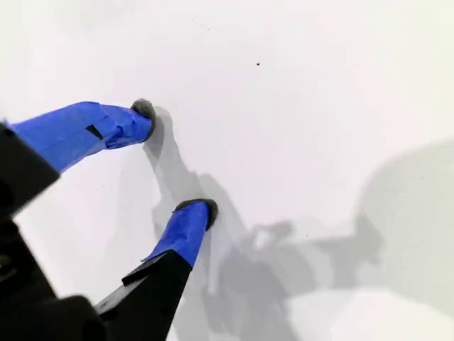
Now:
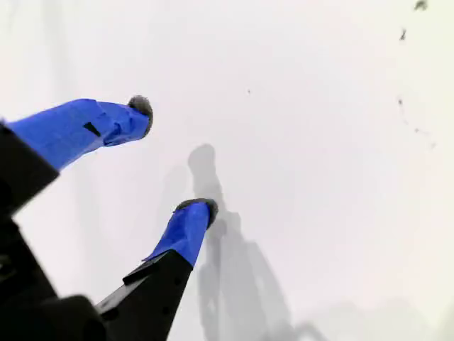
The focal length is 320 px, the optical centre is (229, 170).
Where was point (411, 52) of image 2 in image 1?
out of view
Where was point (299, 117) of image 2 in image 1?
[306, 77]
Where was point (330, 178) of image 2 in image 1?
[358, 145]
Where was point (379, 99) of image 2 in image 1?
[409, 44]
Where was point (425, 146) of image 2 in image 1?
out of view
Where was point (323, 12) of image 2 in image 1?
out of view
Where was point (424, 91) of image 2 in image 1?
out of view
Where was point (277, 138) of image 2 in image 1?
[281, 106]
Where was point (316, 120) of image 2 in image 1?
[329, 78]
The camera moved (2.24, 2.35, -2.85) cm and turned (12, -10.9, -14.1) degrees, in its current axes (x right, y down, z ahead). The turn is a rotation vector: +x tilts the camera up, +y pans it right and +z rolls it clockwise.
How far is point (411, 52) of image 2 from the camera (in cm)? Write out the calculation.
Same point in image 1: out of view, so can't triangulate
Depth by eye ≈ 10.9 cm
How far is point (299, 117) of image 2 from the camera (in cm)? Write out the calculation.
Same point in image 1: (306, 77)
Lens distortion: small
Without the rotation = (306, 77) rotated by (-12, 10.9, 14.1) degrees = (384, 172)
Disparity in x = 384 - 299 = 85 px
Pixels from centre = 384 - 229 = 155 px
Depth = (focal length × move right - pixels from centre × move ahead) / disparity = (320 × 2.24 - 155 × (-2.85)) / 85 = (716.8 - (-441.75)) / 85 = 1158.55 / 85 = 13.6 cm
